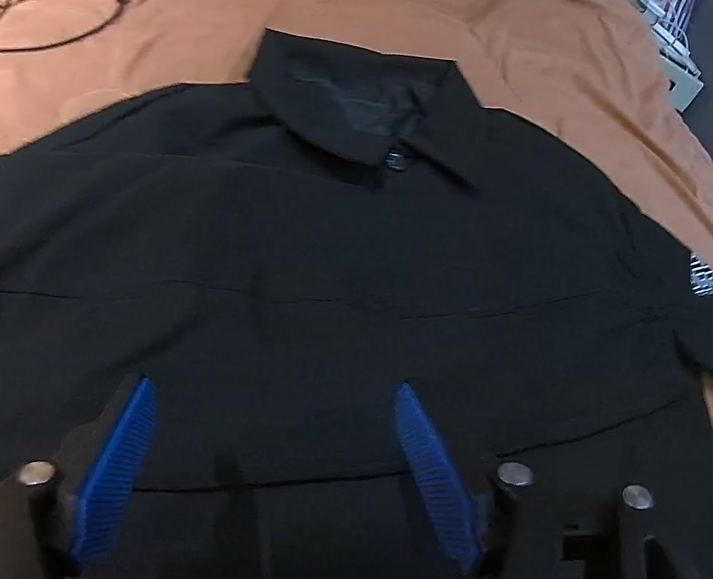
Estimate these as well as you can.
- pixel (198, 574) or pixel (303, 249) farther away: Pixel (303, 249)
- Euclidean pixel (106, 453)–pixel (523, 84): 51.9 cm
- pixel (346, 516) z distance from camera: 18.1 cm
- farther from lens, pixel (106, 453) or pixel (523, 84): Pixel (523, 84)
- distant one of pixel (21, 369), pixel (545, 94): Pixel (545, 94)
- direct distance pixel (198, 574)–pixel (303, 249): 16.6 cm
